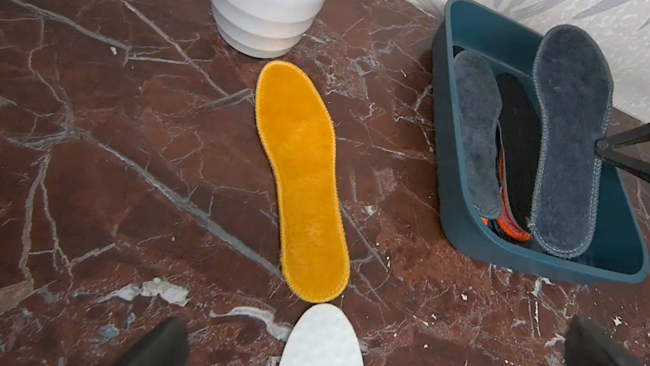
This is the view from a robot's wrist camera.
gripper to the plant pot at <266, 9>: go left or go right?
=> left
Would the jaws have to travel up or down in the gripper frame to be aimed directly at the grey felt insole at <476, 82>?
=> down
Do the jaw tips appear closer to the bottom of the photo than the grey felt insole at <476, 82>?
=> yep
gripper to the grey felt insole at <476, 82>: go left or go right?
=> right
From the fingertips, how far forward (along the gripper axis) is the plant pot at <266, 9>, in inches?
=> 11.4
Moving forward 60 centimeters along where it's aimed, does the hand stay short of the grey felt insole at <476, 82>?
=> nope
